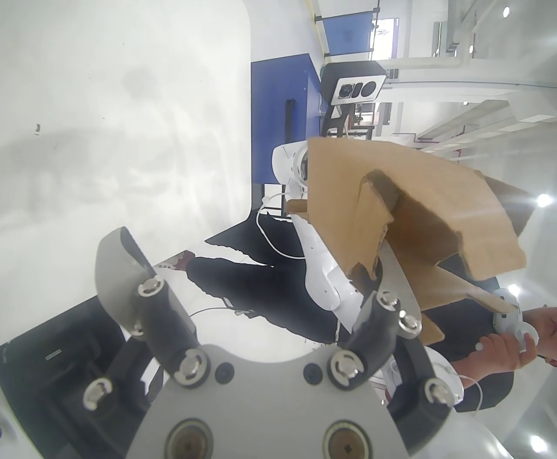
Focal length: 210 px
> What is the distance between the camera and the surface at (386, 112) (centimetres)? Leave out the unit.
577
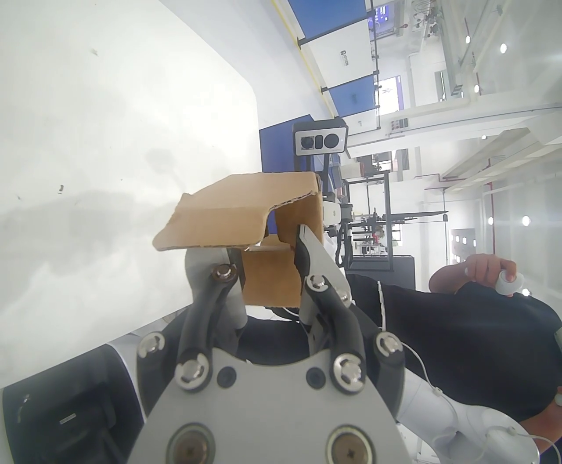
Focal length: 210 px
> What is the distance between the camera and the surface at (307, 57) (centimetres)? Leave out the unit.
346
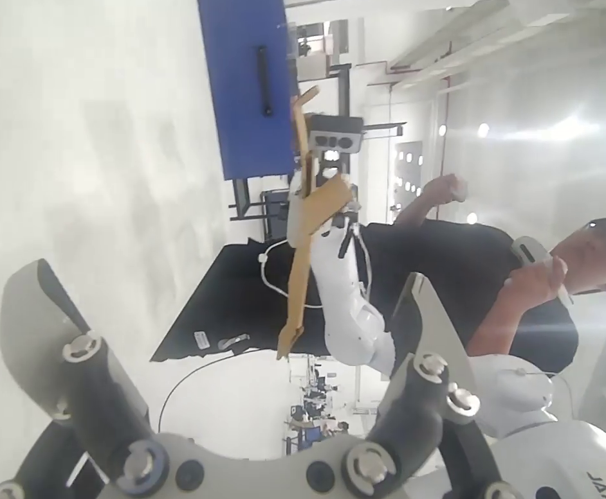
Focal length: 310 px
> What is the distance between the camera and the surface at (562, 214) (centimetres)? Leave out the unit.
502
